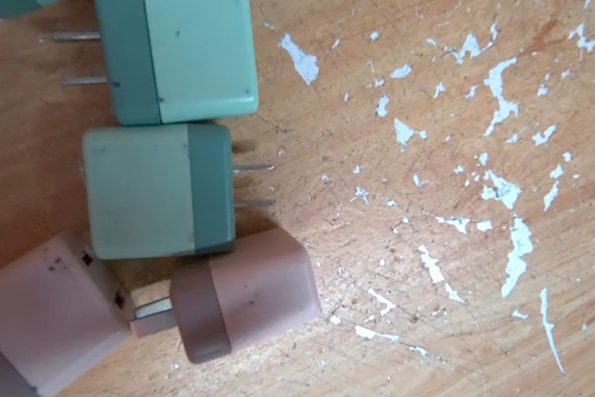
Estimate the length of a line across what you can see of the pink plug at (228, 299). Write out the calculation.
Physical size: about 6.1 cm
Opposite edges: (145, 335), (311, 265)
Apparent size = sqrt((311 - 145)^2 + (335 - 265)^2) = 180 px
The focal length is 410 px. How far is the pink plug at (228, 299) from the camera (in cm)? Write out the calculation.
Distance = focal length * physical size / apparent size = 410 * 6.1 / 180 = 13.9 cm
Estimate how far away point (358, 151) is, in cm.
17.6
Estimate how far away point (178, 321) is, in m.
0.128
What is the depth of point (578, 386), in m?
0.232
